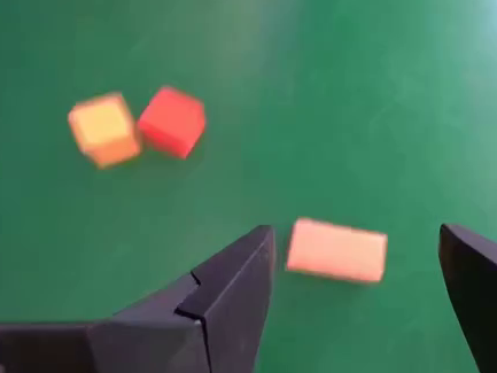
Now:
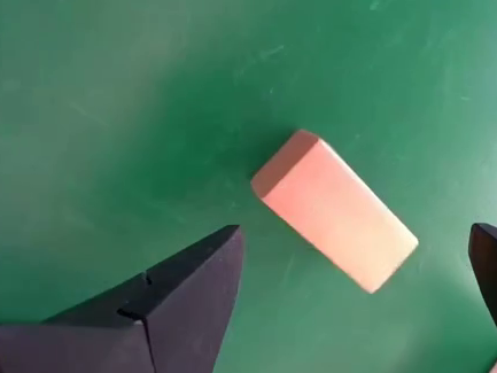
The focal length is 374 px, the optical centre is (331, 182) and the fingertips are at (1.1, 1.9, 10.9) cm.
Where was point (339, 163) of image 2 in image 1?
[316, 224]
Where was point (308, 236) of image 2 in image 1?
[318, 270]
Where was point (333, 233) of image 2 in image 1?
[332, 260]
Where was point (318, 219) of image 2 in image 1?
[320, 258]
